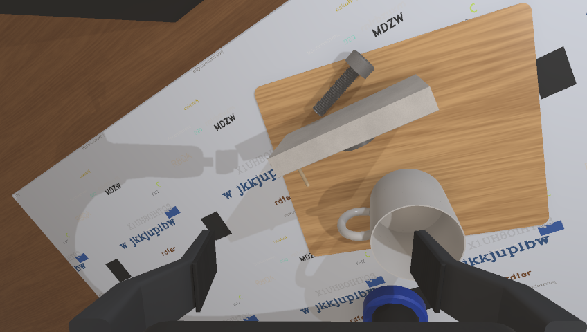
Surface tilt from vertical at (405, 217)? 90 deg
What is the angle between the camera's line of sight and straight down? 25 deg
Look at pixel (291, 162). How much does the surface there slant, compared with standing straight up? 90 deg
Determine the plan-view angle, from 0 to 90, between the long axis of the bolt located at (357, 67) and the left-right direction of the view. 51 deg
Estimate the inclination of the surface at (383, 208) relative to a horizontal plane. 90 deg
